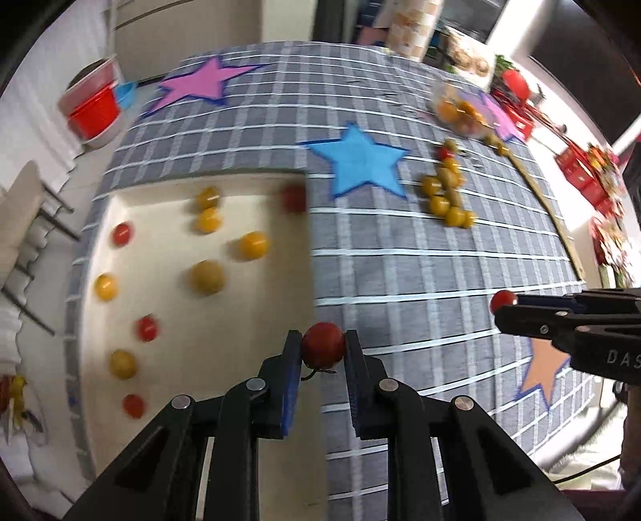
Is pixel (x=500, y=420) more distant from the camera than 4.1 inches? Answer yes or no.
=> yes
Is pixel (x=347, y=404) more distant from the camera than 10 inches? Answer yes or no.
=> no
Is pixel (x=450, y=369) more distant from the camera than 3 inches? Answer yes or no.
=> yes
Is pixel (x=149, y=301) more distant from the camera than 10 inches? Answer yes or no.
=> no
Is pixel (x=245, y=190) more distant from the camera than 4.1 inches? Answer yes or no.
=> yes
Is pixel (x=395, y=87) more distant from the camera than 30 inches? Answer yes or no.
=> no
